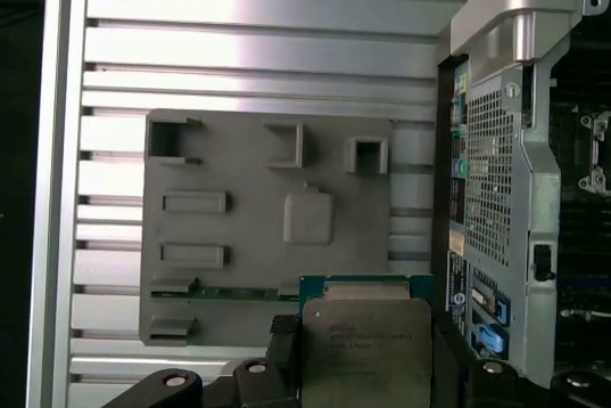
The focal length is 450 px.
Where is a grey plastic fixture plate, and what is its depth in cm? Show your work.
Pixel: (205, 266)
Edge pixels: (143, 226), (387, 235)
Apparent size = sqrt((387 - 143)^2 + (235 - 226)^2) = 244 px
Actual size ≈ 21.6 cm
Distance = focal length * actual size / apparent size = 450 * 21.6 / 244 = 39.8 cm
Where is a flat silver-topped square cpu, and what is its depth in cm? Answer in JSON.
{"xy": [365, 351], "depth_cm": 14.7}
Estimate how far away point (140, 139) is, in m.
0.405
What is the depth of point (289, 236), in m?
0.263
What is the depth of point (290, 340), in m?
0.133
